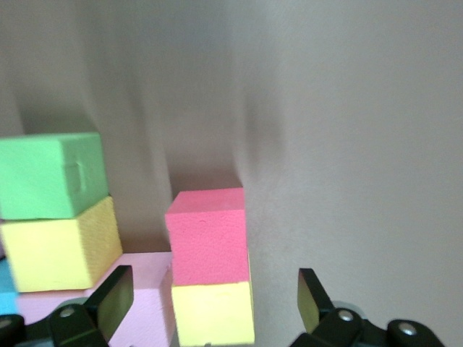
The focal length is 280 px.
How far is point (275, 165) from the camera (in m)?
0.253
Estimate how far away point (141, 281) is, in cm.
22.5
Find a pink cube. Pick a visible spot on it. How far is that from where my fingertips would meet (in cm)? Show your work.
Where the fingertips would meet: at (216, 282), depth ≈ 16.4 cm
Pink cube: at (207, 234), depth ≈ 19.1 cm
Ahead = object depth - fingertip depth = 19.1 - 16.4 = 2.7 cm
Right of the fingertips ≈ -0.7 cm
Down from the fingertips ≈ -2.3 cm
Total distance = √(ahead² + right² + down²) = √(2.7² + (-0.7)² + (-2.3)²) = 3.6 cm
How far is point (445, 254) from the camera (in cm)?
26.7
